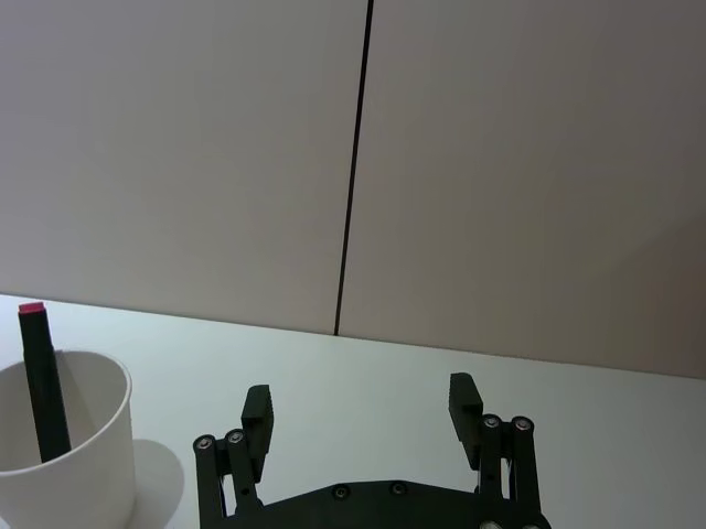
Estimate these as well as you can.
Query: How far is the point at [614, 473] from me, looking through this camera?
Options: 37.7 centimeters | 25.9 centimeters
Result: 37.7 centimeters
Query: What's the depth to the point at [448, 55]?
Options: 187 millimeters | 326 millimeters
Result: 326 millimeters
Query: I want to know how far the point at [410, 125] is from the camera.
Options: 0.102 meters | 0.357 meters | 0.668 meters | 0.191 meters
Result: 0.357 meters
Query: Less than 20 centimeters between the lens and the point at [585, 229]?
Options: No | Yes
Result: No
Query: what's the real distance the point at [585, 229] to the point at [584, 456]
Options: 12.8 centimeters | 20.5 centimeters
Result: 20.5 centimeters
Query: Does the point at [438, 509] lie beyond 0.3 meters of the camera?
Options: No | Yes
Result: No
